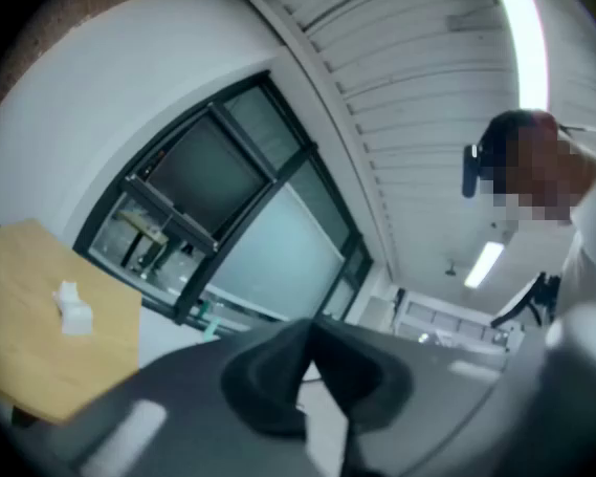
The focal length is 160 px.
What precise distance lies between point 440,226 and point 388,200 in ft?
2.844

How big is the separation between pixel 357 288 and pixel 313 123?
9.452 ft

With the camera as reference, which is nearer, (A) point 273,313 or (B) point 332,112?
(B) point 332,112

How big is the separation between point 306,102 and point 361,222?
186.9 cm

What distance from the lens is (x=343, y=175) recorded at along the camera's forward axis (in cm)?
189.0

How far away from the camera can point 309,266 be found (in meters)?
2.072

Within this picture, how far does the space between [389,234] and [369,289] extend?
118.7 cm

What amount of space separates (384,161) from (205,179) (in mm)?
1934

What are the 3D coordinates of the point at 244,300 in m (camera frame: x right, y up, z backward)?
(-0.554, -0.631, -1.530)

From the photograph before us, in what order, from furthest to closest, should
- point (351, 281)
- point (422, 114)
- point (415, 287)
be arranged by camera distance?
point (415, 287) > point (351, 281) > point (422, 114)

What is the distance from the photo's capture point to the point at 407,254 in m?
2.702

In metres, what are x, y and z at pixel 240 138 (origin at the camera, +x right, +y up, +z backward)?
(-0.486, 0.819, -1.155)

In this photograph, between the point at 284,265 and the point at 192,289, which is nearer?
the point at 192,289

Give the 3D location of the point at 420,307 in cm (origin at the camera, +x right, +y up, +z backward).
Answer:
(556.2, -319.6, -565.6)

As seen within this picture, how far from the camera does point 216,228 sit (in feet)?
4.809

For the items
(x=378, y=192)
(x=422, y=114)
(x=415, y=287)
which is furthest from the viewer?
(x=415, y=287)

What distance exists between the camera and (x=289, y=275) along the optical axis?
1.869 metres

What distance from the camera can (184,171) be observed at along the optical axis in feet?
3.801

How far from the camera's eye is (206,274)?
1149 millimetres

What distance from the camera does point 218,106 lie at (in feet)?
3.182

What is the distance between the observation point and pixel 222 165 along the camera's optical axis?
1300 millimetres

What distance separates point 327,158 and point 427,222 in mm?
1698

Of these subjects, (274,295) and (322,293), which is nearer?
(274,295)
